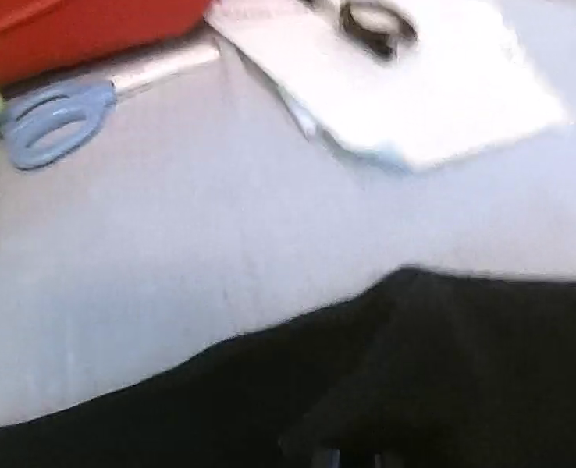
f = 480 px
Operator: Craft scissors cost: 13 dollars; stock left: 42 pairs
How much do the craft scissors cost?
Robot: 13 dollars
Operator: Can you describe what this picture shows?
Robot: A blurry view of a pale surface with a blue looped handle, something red, white sheets with a dark ring-shaped item on them, and a large black shape across the bottom.
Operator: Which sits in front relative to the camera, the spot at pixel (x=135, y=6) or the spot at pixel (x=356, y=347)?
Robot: The spot at pixel (x=356, y=347)
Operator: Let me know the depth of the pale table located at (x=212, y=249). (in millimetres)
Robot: 162 mm
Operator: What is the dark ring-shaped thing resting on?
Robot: The white sheets
